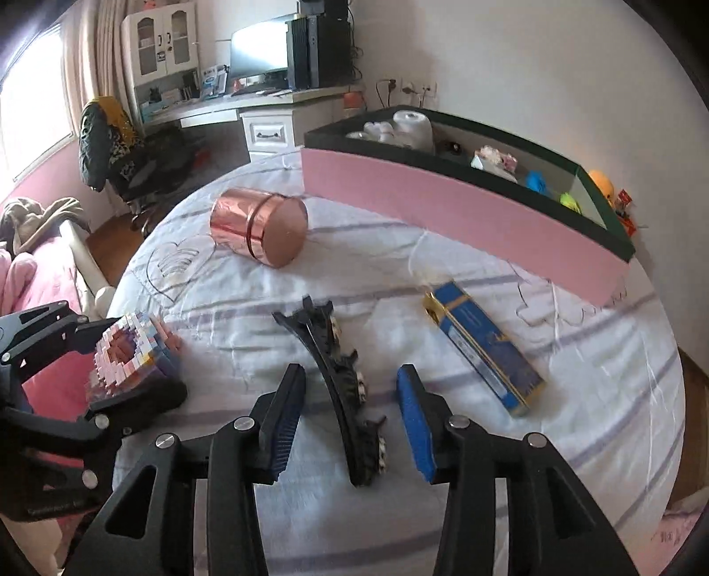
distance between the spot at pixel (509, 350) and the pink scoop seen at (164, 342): Not in this picture
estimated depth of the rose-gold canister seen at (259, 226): 137 mm
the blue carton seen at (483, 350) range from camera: 112 mm
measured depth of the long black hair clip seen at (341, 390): 103 mm
